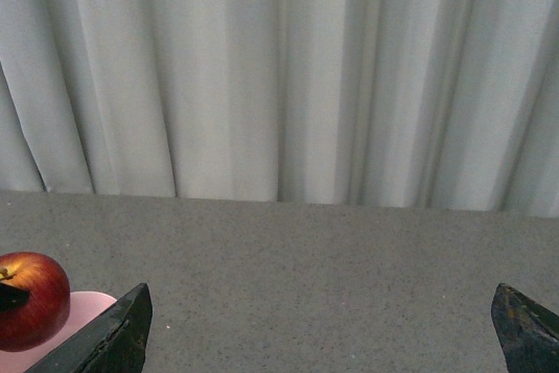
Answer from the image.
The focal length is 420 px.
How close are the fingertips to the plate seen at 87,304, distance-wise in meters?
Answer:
0.415 m
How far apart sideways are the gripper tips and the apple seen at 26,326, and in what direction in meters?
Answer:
0.205 m to the left
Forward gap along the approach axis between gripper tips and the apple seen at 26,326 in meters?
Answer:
0.151 m
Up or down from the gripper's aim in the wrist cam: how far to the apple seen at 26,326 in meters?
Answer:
0.175 m down
